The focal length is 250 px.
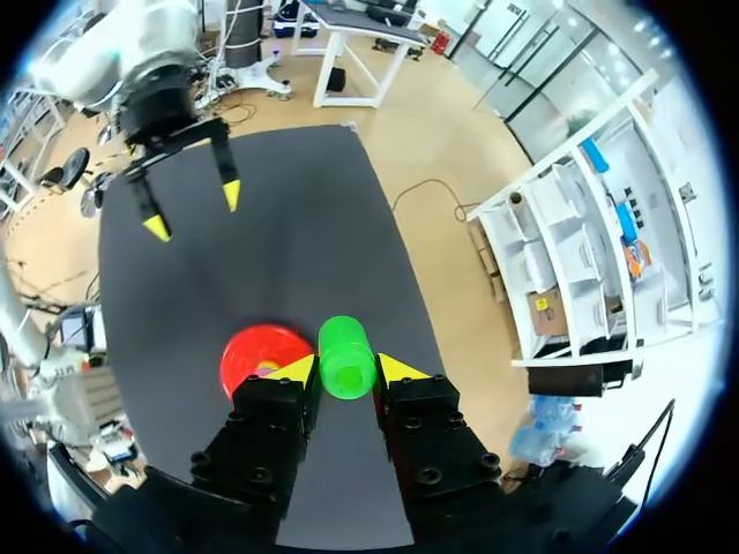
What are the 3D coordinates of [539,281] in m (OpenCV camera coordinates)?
(1.048, 0.066, 1.097)

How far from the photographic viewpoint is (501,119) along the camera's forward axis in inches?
89.60

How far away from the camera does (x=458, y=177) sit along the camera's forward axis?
5.388ft

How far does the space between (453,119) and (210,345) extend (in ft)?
8.171

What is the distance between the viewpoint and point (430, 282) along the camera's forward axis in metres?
1.338

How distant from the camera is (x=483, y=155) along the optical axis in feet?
6.045

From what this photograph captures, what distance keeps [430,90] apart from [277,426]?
279.9cm

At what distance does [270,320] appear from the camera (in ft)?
1.321

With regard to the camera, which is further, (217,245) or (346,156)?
(346,156)

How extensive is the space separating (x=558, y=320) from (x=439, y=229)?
1000 millimetres

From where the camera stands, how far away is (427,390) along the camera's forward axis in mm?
81

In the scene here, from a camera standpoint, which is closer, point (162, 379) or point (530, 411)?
point (162, 379)

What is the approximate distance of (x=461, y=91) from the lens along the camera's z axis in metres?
2.163

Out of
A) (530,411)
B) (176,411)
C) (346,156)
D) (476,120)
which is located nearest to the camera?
(176,411)

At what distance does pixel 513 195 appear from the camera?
113.7cm

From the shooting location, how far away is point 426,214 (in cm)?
145.4

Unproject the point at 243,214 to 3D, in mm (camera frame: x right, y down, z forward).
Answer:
(-219, -108, 433)

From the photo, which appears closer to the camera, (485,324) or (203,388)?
(203,388)

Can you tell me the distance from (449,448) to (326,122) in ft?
5.891

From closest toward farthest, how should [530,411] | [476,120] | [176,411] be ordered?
[176,411], [530,411], [476,120]

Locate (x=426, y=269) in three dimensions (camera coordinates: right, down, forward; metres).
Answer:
(0.406, 0.000, 1.353)

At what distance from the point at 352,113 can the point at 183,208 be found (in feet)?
5.209

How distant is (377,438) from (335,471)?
111mm
